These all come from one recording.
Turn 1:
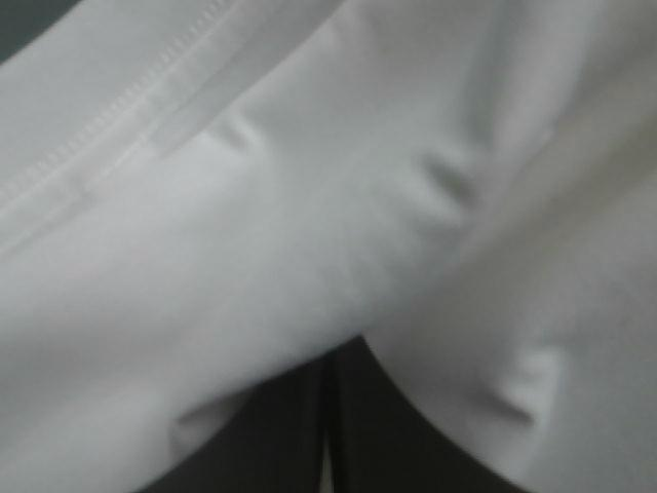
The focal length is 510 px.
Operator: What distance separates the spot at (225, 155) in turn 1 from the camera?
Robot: 11.5 cm.
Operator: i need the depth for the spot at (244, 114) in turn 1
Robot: 11.8 cm.
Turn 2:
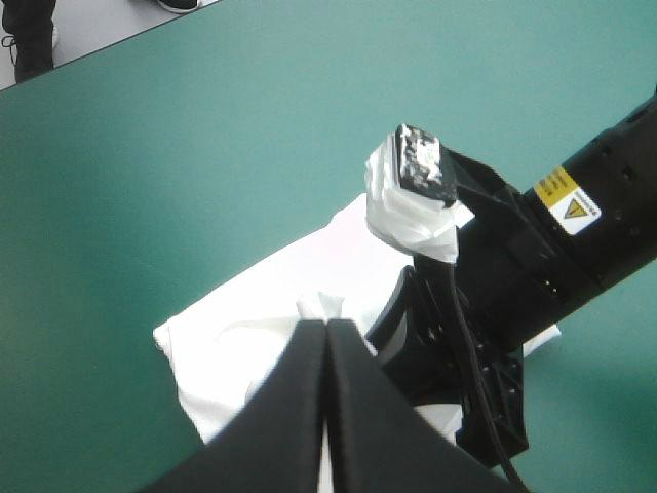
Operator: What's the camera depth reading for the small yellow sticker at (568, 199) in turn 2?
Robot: 22.6 cm.
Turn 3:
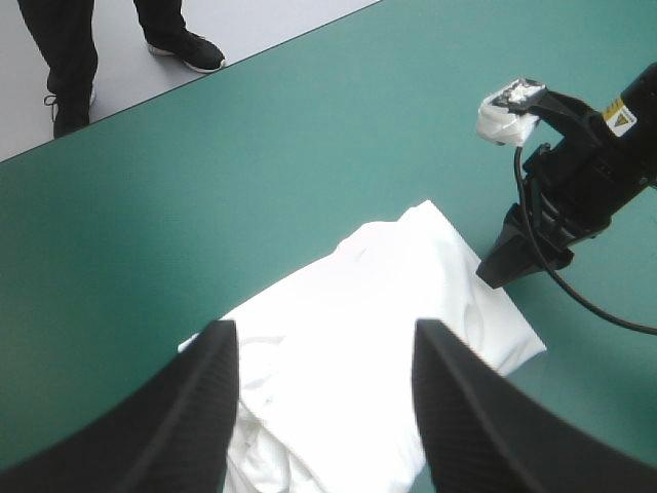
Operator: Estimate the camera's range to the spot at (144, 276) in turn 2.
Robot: 42.2 cm.
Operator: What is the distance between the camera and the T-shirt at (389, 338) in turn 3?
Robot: 44.9 cm.
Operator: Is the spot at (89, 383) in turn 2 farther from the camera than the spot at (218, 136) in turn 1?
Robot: Yep.
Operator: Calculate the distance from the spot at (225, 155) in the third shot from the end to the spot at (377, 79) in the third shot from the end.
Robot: 4.5 cm.
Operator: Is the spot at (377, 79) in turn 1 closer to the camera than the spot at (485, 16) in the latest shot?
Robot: Yep.
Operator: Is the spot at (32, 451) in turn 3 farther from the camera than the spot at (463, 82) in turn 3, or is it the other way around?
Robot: The spot at (463, 82) in turn 3.
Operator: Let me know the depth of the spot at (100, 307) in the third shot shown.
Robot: 47.4 cm.
